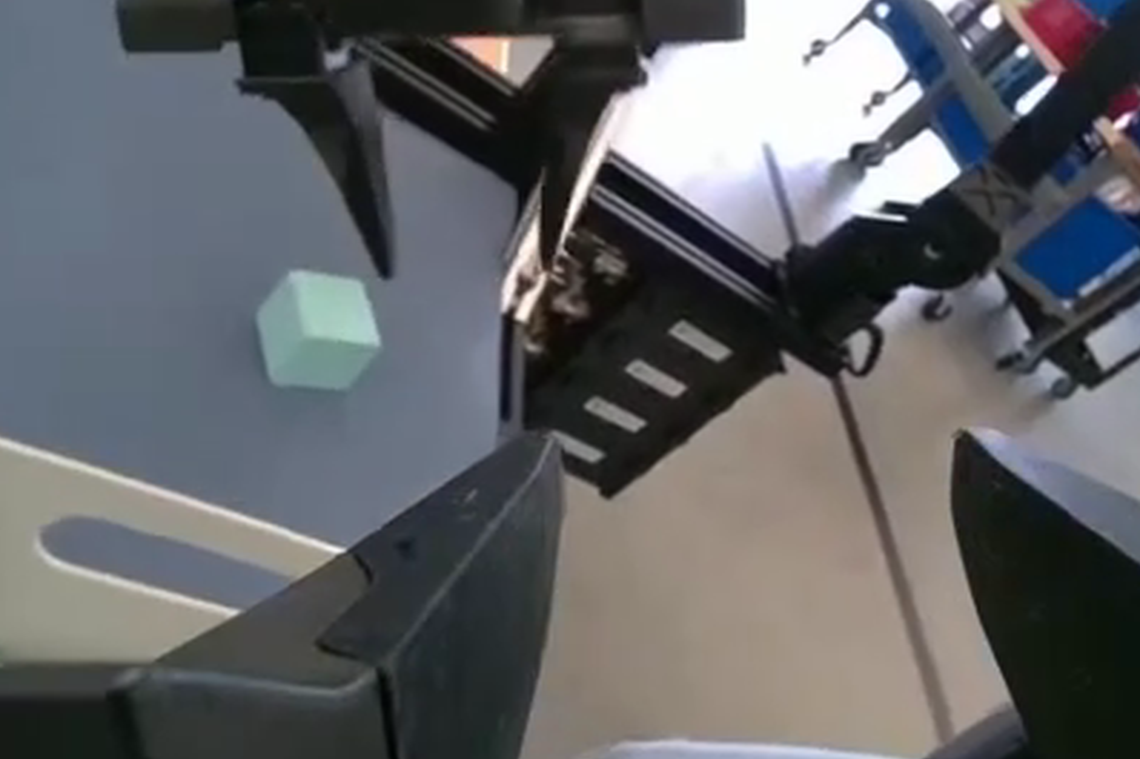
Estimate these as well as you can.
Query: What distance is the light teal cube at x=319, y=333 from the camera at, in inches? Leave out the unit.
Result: 12.6
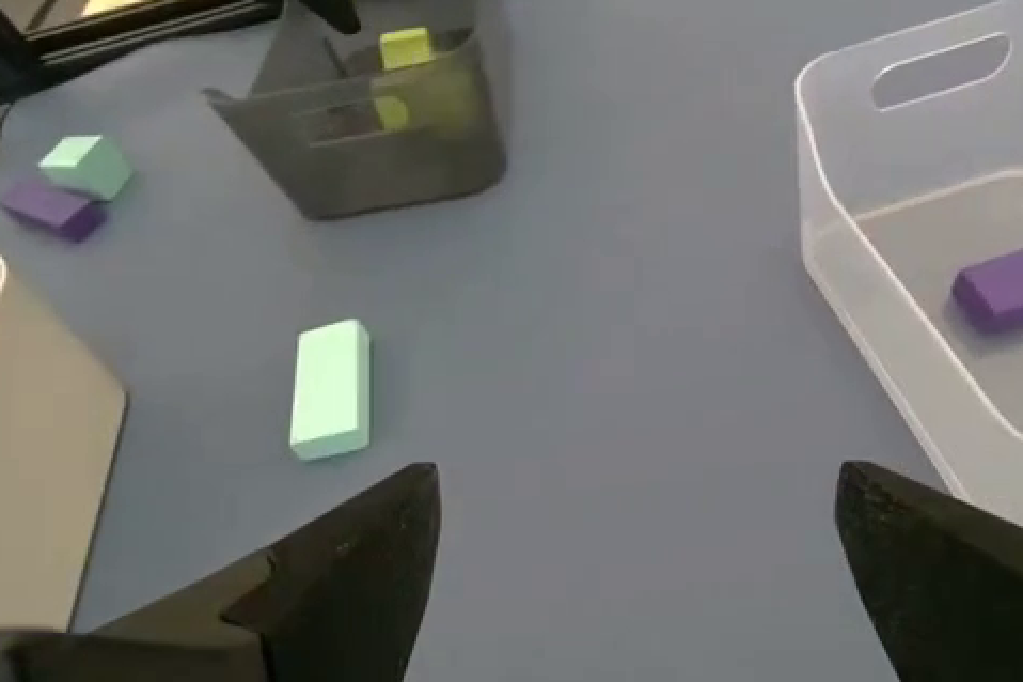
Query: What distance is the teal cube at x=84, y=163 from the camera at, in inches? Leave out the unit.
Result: 16.4
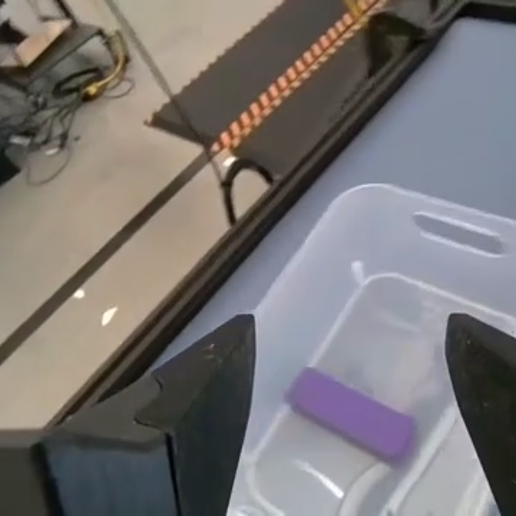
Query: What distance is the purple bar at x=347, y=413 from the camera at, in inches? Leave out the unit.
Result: 10.6
